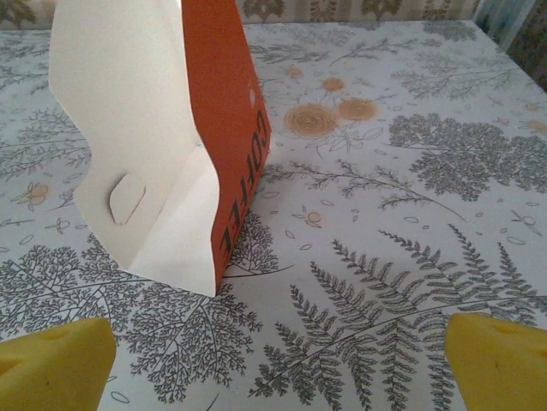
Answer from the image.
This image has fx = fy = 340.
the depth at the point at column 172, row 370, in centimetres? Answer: Around 15.0 cm.
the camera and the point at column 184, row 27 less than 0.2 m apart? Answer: yes
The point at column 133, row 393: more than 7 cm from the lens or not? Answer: yes
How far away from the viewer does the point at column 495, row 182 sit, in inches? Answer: Roughly 8.8 in from the viewpoint.
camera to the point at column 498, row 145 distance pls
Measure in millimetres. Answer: Roughly 246 mm from the viewpoint.
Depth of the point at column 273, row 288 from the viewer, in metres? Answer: Maybe 0.175 m.
